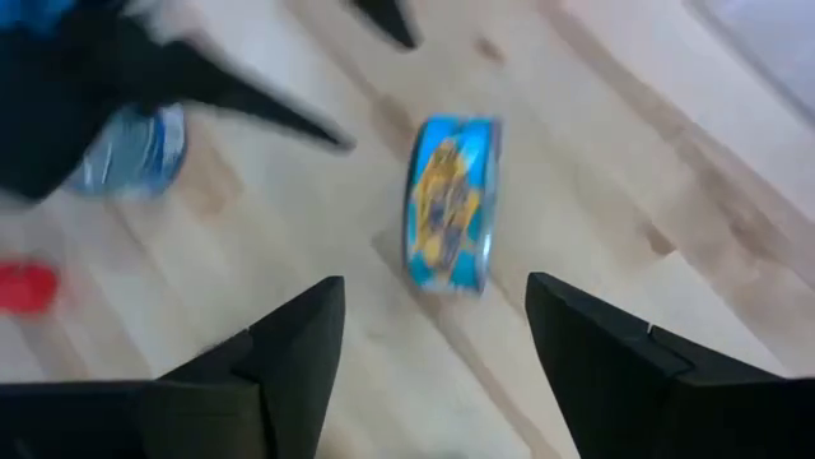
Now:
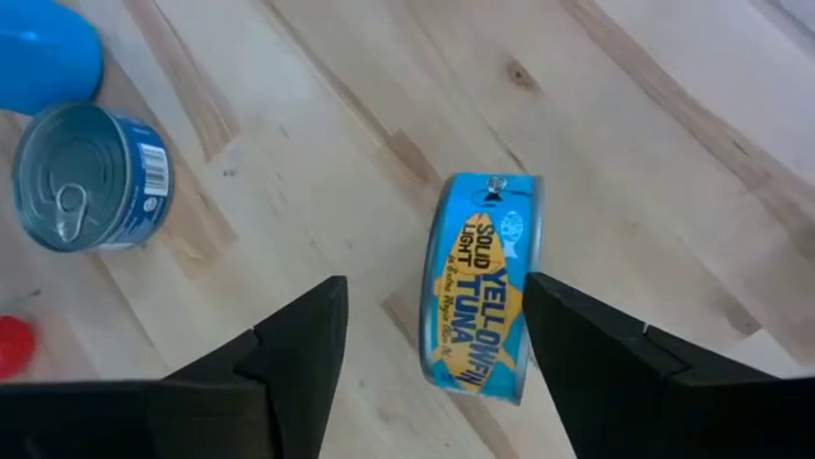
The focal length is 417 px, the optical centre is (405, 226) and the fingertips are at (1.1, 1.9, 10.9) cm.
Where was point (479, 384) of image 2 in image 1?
[449, 270]
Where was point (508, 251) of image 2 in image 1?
[468, 167]
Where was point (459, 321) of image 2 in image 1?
[432, 220]
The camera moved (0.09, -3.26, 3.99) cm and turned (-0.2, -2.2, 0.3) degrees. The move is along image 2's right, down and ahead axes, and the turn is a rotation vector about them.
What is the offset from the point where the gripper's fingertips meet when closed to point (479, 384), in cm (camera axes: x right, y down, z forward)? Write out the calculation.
Match in image 1: (449, 270)
Lens distortion: small
Without the rotation = (449, 270) rotated by (0.2, 2.2, -0.3) degrees = (465, 268)
Shift in y = 268 - 384 = -116 px
Pixels from centre = 268 - 226 = 42 px
Depth = (focal length · move down - pixels from centre · move ahead) / shift = (417 · (-3.26) - 42 · 3.99) / (-116) = (-1359.42 - 167.58) / (-116) = -1527 / (-116) = 13.2 cm
Right of the camera = (x - centre x) · depth / focal length = (479 - 405) · 13.2 / 417 = 2.3 cm
Down from the camera = (y - centre y) · depth / focal length = (384 - 226) · 13.2 / 417 = 5.0 cm
Offset = (right, down, depth) - fingertips = (2.3, 5.0, 13.2) - (1.1, 1.9, 10.9) = (1.2, 3.1, 2.3) cm
Is that point where the fingertips would close? no
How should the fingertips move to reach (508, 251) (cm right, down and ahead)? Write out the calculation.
Match in image 1: (468, 167)
Lens distortion: small
Without the rotation = (468, 167) rotated by (0.2, 2.2, -0.3) degrees = (484, 165)
Shift in y = 165 - 251 = -86 px
Pixels from centre = 165 - 226 = -61 px
Depth = (focal length · move down - pixels from centre · move ahead) / shift = (417 · (-3.26) - (-61) · 3.99) / (-86) = (-1359.42 - (-243.39)) / (-86) = -1116.03 / (-86) = 13.0 cm
Right of the camera = (x - centre x) · depth / focal length = (508 - 405) · 13.0 / 417 = 3.2 cm
Down from the camera = (y - centre y) · depth / focal length = (251 - 226) · 13.0 / 417 = 0.8 cm
Offset = (right, down, depth) - fingertips = (3.2, 0.8, 13.0) - (1.1, 1.9, 10.9) = (2.1, -1.1, 2.1) cm
Is that point where the fingertips would close? no
